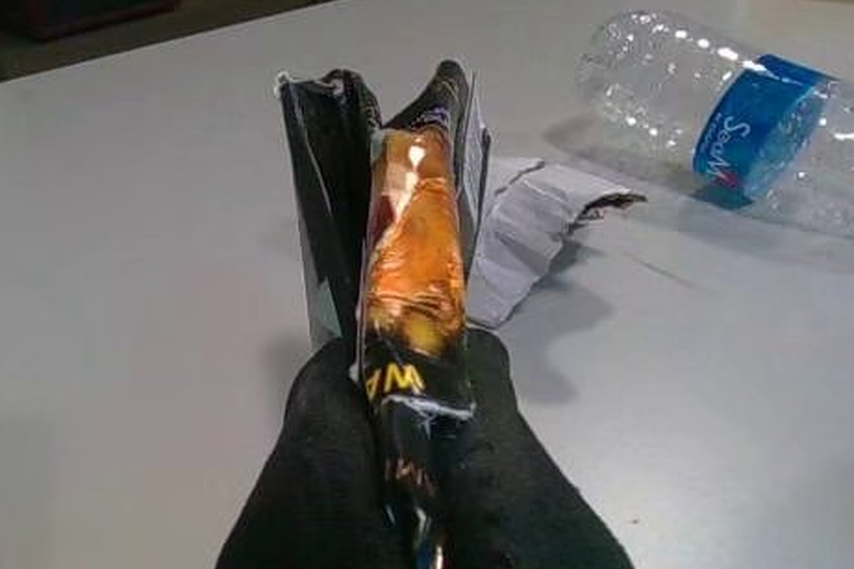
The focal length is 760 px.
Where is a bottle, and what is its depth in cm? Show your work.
Pixel: (769, 138)
Edge pixels: (731, 195), (784, 61)
Apparent size = √((784 - 731)² + (195 - 61)²) = 144 px
Real size ≈ 5.4 cm
Distance = focal length × real size / apparent size = 760 × 5.4 / 144 = 28.5 cm
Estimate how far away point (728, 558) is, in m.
0.179
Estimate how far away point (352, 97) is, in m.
0.127
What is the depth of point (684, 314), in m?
0.262
